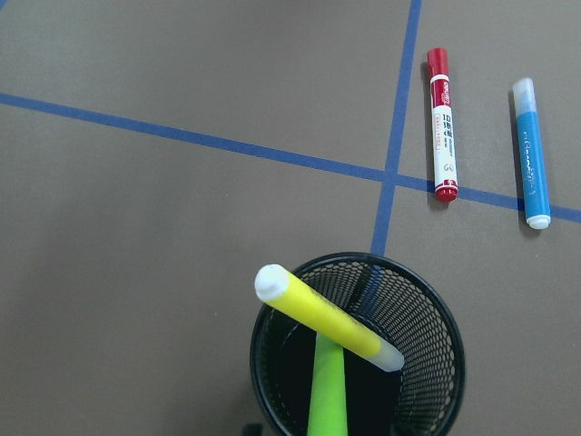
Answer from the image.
Find the yellow pen and give the pixel. If it isn't there, say missing.
x=323, y=315

Compute the depth of pixel x=231, y=102 in camera coordinates. Answer in centimetres.
35.5 cm

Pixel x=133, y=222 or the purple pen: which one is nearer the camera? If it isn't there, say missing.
missing

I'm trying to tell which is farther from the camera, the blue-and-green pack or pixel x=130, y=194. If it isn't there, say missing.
missing

Estimate the camera's range to the cup near x=428, y=290. Answer in centimetres. If it isn't there, say missing.
18.9 cm

